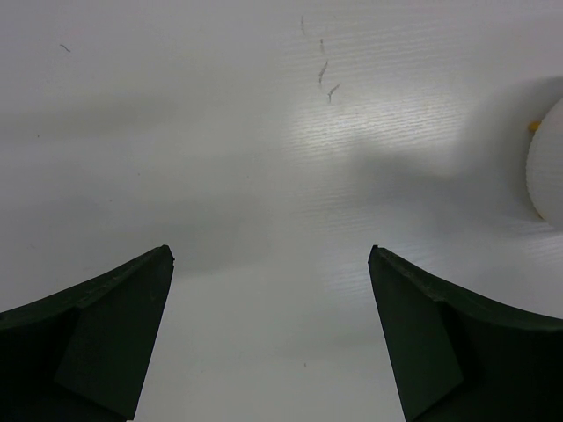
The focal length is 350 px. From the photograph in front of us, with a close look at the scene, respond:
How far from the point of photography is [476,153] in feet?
1.032

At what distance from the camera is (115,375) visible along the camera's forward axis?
10.1cm

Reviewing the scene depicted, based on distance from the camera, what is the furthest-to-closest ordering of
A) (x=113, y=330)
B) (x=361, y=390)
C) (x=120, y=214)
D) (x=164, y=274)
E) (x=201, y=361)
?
(x=361, y=390), (x=201, y=361), (x=120, y=214), (x=164, y=274), (x=113, y=330)

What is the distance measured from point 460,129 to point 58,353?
329mm

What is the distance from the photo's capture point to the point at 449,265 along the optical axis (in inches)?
13.25

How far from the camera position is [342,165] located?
0.991ft

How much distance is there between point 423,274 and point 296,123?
208 millimetres

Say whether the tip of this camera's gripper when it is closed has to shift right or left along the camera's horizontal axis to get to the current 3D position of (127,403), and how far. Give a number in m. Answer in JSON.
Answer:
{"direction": "left", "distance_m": 0.043}

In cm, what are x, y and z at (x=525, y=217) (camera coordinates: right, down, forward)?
(23.7, 0.6, 33.6)

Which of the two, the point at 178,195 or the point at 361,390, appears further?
the point at 361,390

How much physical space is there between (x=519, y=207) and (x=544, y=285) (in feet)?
0.311

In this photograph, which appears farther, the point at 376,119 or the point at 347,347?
the point at 347,347

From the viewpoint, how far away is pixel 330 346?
340 millimetres

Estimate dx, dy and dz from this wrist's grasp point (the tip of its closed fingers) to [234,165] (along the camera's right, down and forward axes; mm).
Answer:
(-36, -57, 141)

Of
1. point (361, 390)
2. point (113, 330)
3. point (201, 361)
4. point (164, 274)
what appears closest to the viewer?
point (113, 330)

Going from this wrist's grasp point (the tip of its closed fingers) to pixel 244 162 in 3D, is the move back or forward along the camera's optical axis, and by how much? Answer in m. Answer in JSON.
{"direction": "forward", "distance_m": 0.142}

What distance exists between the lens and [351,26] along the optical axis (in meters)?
0.277

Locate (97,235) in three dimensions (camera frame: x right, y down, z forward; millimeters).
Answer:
(-158, 20, 289)

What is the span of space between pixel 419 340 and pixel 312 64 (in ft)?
0.793

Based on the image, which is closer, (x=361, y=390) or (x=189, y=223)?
(x=189, y=223)

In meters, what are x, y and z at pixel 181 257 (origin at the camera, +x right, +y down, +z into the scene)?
(-0.090, 0.040, 0.302)

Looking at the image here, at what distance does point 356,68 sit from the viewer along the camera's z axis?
0.285 meters

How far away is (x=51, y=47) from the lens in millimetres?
255

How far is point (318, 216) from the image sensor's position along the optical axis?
0.310 m

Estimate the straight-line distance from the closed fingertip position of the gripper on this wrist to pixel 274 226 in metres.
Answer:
0.157

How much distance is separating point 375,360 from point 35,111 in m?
0.376

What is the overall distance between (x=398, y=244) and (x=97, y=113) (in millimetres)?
282
